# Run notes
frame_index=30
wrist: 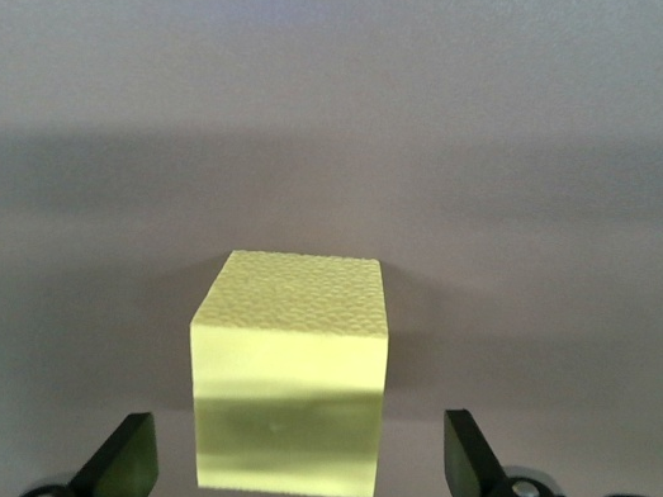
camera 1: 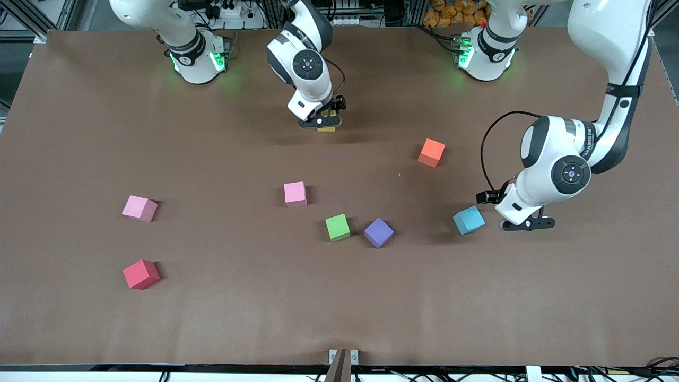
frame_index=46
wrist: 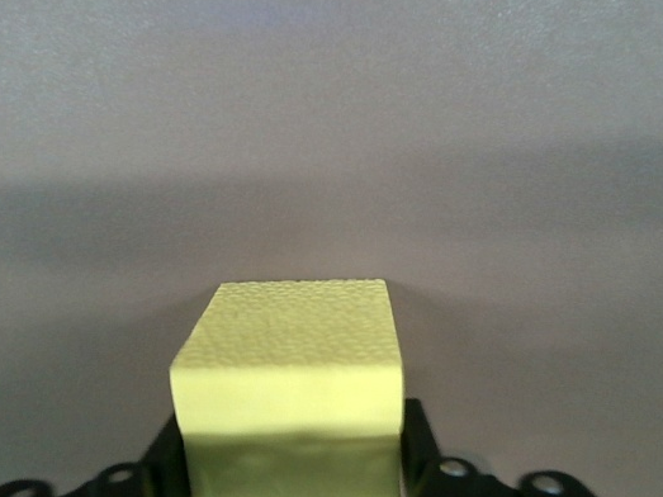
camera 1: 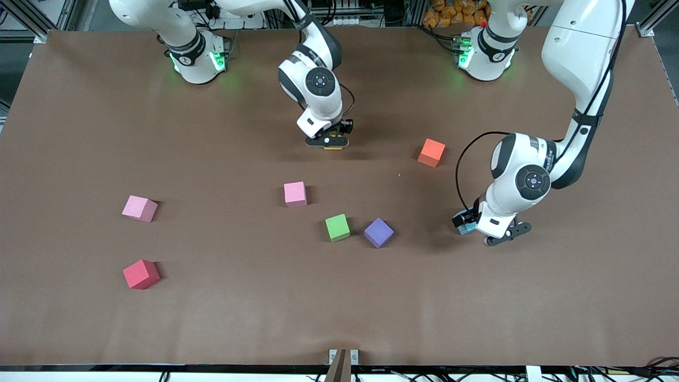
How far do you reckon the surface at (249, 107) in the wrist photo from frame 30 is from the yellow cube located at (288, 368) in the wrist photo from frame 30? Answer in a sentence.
Going straight from the surface at (249, 107) in the wrist photo from frame 30 to the yellow cube located at (288, 368) in the wrist photo from frame 30 covers 3.6 in.

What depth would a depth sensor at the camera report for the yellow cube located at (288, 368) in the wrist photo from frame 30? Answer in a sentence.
Along the camera's viewing axis, the yellow cube located at (288, 368) in the wrist photo from frame 30 is 5.3 in out.

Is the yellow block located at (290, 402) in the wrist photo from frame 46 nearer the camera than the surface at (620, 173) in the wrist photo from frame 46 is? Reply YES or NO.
YES

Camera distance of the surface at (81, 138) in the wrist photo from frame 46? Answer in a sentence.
The depth at the surface at (81, 138) in the wrist photo from frame 46 is 6.4 in.

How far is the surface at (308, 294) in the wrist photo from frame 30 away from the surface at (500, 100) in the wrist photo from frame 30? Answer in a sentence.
The surface at (500, 100) in the wrist photo from frame 30 lies at a distance from the surface at (308, 294) in the wrist photo from frame 30 of about 3.6 in.

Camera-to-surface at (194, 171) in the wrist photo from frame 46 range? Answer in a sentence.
As far as I can tell, the surface at (194, 171) in the wrist photo from frame 46 is 6.5 in from the camera.

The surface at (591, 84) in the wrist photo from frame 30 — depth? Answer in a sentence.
The z-distance from the camera to the surface at (591, 84) in the wrist photo from frame 30 is 6.4 in.

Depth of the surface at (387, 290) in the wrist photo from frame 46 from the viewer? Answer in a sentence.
The photo places the surface at (387, 290) in the wrist photo from frame 46 at a depth of 7.0 in.

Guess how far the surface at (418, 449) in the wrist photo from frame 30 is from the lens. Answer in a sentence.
From where the picture was taken, the surface at (418, 449) in the wrist photo from frame 30 is about 8.6 in away.

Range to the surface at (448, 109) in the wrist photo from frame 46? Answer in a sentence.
In camera coordinates, the surface at (448, 109) in the wrist photo from frame 46 has a depth of 6.2 in.

